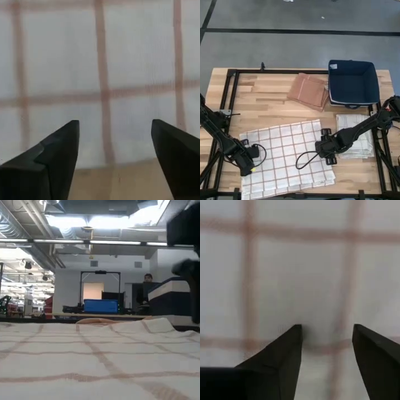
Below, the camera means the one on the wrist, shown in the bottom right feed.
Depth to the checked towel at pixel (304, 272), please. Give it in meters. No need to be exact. About 0.10 m.
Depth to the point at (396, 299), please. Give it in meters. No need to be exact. About 0.11 m.
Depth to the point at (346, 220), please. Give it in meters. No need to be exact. About 0.10 m.
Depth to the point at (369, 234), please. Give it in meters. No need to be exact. About 0.10 m.
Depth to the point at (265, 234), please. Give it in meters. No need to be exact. About 0.09 m.
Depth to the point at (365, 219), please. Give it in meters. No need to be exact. About 0.10 m.
